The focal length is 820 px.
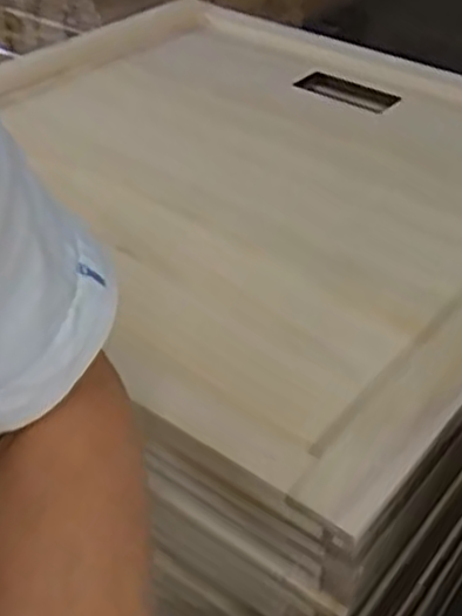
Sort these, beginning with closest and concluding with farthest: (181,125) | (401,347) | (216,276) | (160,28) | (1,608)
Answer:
(1,608), (401,347), (216,276), (181,125), (160,28)

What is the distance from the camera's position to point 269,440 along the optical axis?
1.225 feet

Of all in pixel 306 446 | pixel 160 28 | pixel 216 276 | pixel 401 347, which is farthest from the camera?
pixel 160 28

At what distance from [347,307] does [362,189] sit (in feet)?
0.440

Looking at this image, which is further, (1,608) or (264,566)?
(264,566)

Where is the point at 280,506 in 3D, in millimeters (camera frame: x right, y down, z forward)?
(22, 86, 355)

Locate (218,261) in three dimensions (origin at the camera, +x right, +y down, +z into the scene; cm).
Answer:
(-0.7, -2.9, 50.4)

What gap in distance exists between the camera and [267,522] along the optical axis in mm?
377

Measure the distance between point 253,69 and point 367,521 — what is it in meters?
0.490

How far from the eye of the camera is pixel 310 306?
1.525ft

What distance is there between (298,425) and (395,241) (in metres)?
0.178

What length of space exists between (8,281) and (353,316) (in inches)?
9.58

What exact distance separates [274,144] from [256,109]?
0.230 feet

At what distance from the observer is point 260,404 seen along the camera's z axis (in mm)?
398

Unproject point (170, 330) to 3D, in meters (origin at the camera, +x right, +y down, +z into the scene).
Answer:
(-0.032, 0.012, 0.445)

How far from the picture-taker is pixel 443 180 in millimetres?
566

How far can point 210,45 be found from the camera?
0.766 m

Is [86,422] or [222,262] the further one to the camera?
[222,262]

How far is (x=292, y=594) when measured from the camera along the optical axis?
0.404 metres

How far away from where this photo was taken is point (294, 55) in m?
0.751

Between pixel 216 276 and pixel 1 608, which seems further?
pixel 216 276

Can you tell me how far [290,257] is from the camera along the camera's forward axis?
19.88 inches

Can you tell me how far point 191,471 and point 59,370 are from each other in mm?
133
